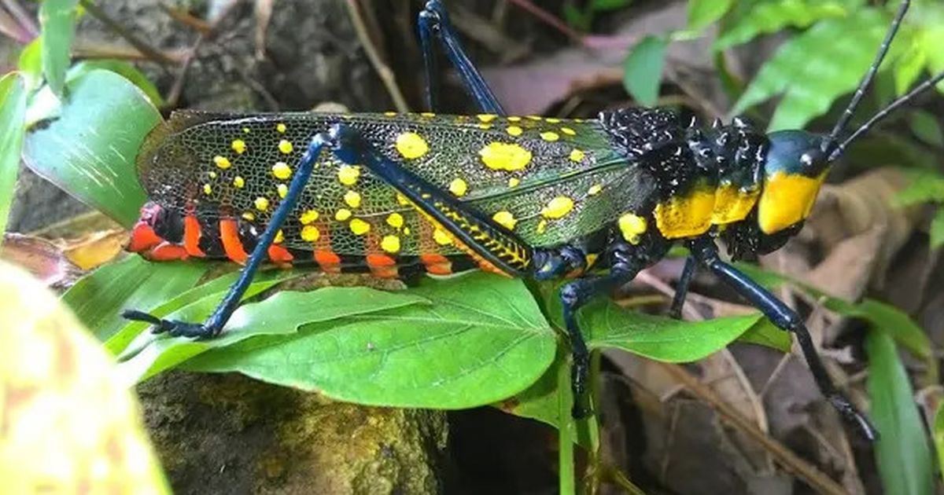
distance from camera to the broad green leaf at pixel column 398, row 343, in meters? Approx. 0.134 m
